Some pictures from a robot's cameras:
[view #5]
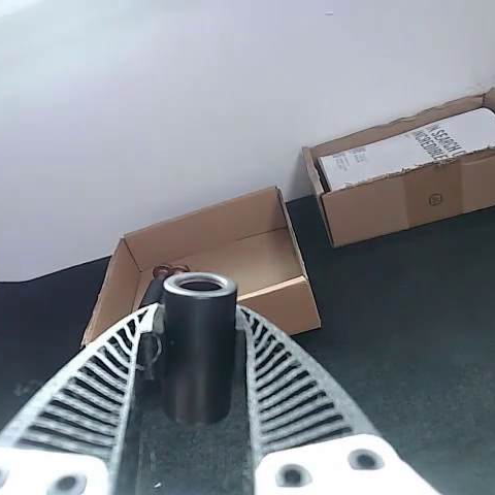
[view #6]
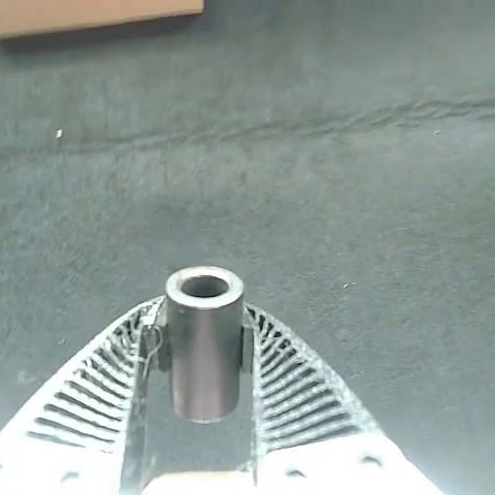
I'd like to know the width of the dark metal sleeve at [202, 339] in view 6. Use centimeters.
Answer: Around 2.0 cm
